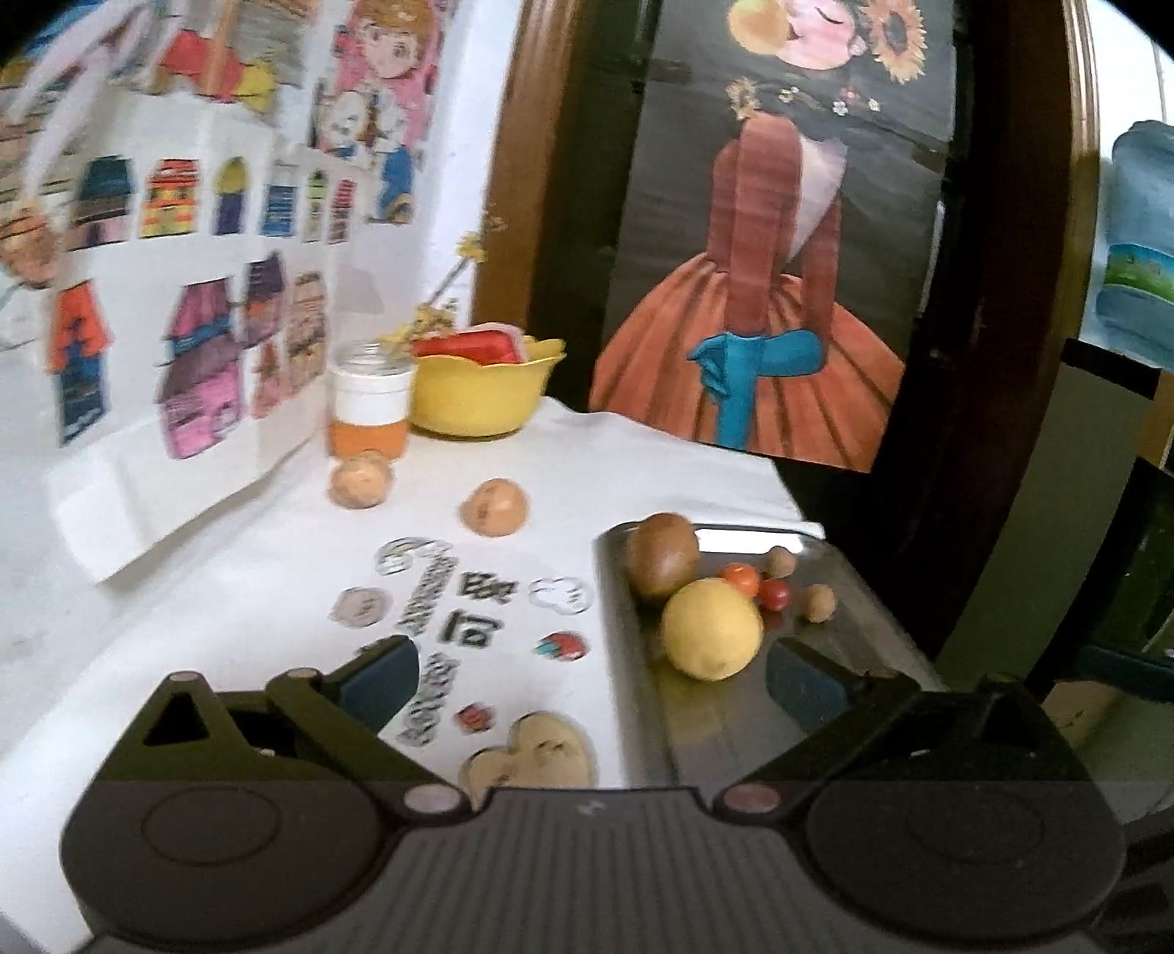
Which side is the yellow bowl @ (458, 395) on compared to the large yellow fruit @ (711, 630) in the image, right or left?
Left
would the large yellow fruit @ (711, 630) travel farther from the camera or closer to it on its way to the yellow bowl @ (458, 395)?
Farther
Would the gripper, opening to 3.3 inches, be too small for the large yellow fruit @ (711, 630)? Return a boolean.
False
Could you work out how the yellow bowl @ (458, 395) must move to reach the metal tray @ (703, 737), in terms of the camera's left/right, up/down and forward/back?
Right: 7.6 inches, down: 9.2 inches, back: 10.6 inches
